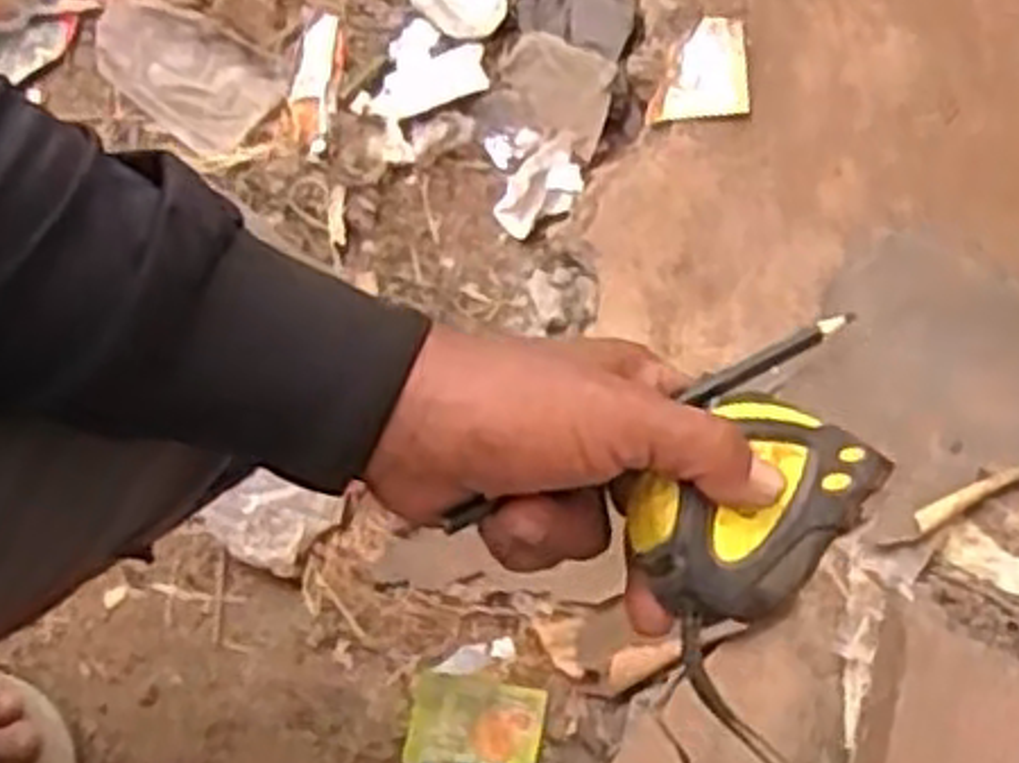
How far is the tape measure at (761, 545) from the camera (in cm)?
44.8
